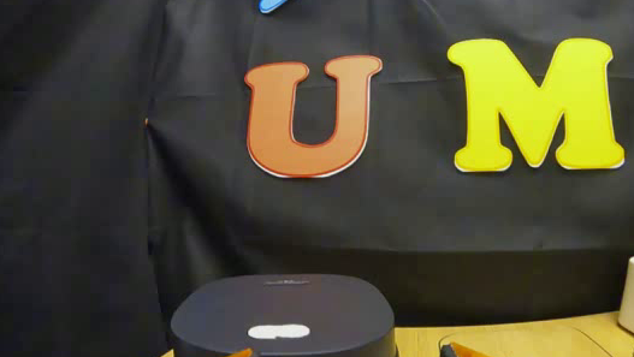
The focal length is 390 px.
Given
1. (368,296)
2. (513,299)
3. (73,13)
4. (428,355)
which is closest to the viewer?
(368,296)

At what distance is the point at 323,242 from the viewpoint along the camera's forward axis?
0.734 m

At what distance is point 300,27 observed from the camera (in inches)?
32.52

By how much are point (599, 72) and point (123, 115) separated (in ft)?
3.426

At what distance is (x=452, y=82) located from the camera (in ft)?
2.205

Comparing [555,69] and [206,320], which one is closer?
[206,320]

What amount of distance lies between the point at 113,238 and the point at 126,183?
0.152 metres

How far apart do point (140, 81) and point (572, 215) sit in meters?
1.036

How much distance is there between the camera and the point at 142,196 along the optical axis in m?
0.865

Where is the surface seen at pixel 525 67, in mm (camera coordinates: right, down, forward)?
(381, -240, 607)

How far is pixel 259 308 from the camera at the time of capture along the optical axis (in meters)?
0.335

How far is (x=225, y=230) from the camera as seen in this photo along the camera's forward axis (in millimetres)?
816

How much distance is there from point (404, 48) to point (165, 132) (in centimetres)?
58.6

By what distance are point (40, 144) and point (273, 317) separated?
72.9 centimetres

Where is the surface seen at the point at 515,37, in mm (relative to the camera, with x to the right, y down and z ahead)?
(371, -313, 614)

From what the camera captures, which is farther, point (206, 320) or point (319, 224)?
point (319, 224)

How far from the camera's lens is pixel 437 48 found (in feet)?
2.250

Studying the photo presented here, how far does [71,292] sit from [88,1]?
803 millimetres

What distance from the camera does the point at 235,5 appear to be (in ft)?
3.005

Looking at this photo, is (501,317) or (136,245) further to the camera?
(136,245)

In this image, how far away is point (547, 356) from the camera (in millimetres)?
442

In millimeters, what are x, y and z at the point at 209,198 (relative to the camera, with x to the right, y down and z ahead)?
(-238, 50, 824)

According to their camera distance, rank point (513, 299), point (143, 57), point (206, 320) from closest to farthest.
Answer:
1. point (206, 320)
2. point (513, 299)
3. point (143, 57)
